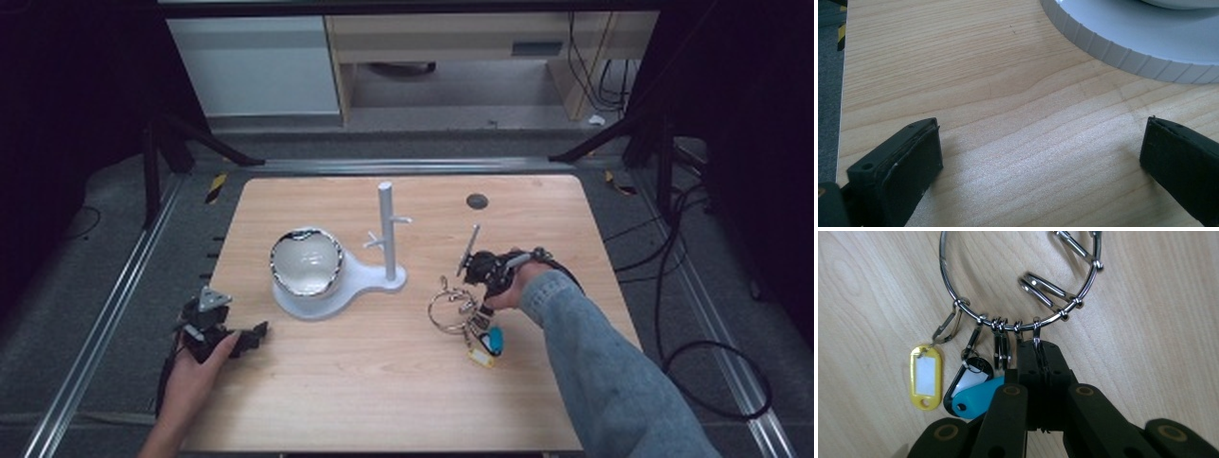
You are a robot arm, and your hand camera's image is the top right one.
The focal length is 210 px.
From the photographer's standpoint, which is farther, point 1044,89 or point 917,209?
point 1044,89

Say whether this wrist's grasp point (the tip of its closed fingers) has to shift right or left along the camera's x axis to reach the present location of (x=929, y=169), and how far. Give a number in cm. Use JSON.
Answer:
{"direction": "left", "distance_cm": 4.7}

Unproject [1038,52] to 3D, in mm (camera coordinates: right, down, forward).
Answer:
(16, -49, 166)

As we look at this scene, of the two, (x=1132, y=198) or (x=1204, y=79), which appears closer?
(x=1132, y=198)

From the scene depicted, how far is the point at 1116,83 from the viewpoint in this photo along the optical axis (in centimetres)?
15.4

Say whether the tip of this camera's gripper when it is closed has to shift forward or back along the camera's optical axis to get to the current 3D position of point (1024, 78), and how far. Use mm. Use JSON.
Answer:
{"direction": "forward", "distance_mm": 41}

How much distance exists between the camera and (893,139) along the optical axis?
73 mm

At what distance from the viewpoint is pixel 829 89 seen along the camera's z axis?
3.290 feet

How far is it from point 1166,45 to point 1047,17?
96 millimetres

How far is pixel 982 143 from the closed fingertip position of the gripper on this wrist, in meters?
0.040

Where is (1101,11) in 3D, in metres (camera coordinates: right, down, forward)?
(0.065, -0.080, 0.160)

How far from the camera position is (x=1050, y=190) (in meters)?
0.120

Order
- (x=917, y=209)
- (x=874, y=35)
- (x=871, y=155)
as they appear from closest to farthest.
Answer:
1. (x=871, y=155)
2. (x=917, y=209)
3. (x=874, y=35)

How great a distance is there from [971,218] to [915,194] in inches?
1.91

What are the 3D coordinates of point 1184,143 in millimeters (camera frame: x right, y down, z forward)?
(60, 11, 73)

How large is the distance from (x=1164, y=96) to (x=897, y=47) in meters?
0.211

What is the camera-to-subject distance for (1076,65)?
160 mm

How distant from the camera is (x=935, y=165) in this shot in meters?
0.092

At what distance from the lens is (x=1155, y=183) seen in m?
0.122

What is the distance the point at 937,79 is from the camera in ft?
0.503

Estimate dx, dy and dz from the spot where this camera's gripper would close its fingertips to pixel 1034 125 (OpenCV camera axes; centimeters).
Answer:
(0.1, 0.0, 2.4)

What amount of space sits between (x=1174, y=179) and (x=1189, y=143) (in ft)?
0.059

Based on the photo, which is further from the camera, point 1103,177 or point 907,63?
point 907,63

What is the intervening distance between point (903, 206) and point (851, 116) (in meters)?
0.107

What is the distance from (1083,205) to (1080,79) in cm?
8.8

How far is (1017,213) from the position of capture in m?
0.115

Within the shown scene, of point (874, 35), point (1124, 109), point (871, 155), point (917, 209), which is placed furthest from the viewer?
point (874, 35)
